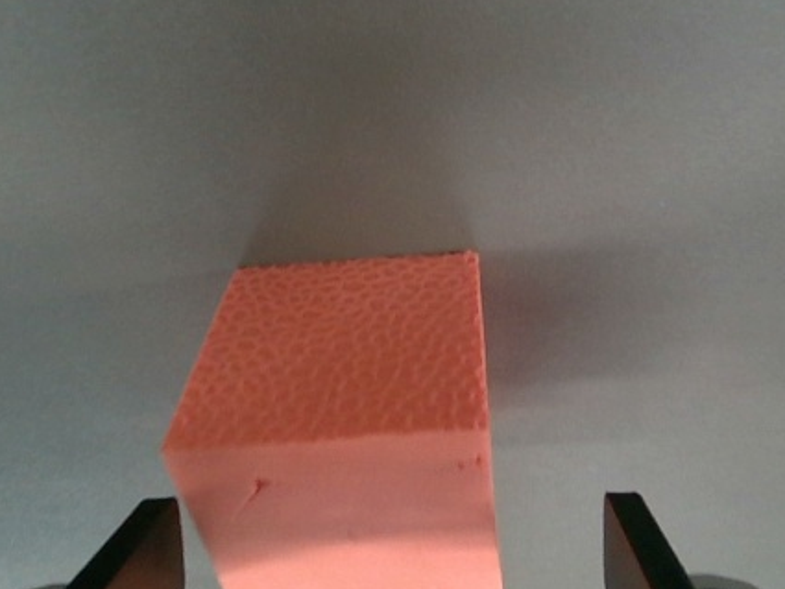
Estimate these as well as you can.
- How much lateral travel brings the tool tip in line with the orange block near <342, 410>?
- left 0.8 centimetres
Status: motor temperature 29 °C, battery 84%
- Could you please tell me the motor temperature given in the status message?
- 29 °C
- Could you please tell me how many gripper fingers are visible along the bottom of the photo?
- Two gripper fingers
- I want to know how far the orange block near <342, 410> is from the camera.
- 13.3 centimetres
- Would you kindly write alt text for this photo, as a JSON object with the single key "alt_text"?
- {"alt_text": "An orange-red block with a pebbled top on a plain grey surface, seen between two dark gripper fingertips."}
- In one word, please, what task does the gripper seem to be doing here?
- Grasping
